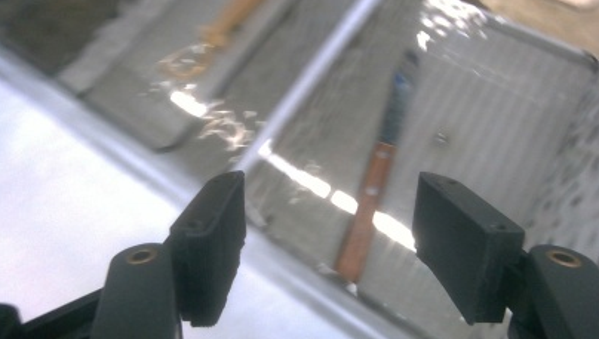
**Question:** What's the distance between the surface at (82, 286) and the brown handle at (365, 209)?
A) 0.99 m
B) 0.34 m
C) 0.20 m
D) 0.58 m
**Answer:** C

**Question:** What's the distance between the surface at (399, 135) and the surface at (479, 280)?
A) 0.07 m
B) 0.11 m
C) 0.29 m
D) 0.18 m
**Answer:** D

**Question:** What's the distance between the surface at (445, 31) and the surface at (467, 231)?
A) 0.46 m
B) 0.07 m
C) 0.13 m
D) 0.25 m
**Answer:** D

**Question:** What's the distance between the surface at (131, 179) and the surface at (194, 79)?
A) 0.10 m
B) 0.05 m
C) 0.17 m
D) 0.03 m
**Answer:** A

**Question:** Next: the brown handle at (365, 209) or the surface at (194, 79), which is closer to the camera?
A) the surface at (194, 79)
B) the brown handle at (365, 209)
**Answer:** B

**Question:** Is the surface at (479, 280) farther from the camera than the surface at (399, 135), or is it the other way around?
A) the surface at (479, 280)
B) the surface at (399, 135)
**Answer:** B

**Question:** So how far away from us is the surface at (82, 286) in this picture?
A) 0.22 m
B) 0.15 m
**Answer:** A

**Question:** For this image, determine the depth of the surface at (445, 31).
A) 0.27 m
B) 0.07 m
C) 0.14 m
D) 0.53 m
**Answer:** A

